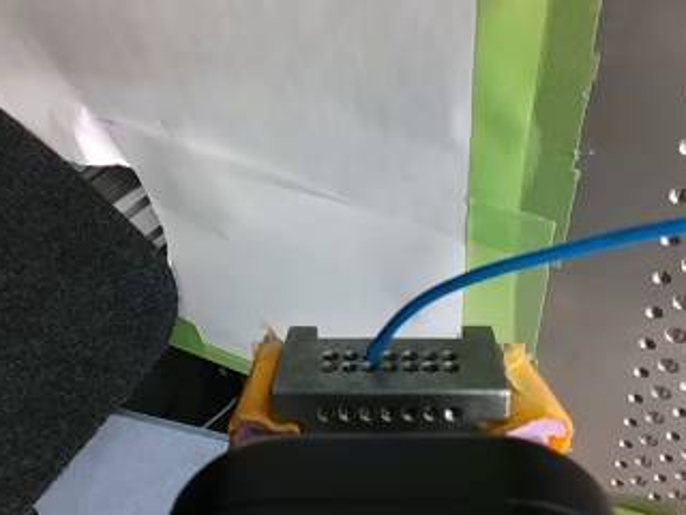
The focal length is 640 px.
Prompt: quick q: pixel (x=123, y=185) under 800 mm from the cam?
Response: yes

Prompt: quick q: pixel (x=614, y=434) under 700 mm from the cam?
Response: yes

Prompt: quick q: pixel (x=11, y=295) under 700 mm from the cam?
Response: yes

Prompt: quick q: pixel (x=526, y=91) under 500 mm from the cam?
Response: yes

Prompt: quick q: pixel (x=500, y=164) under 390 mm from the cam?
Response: yes

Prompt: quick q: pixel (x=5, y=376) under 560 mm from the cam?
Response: yes

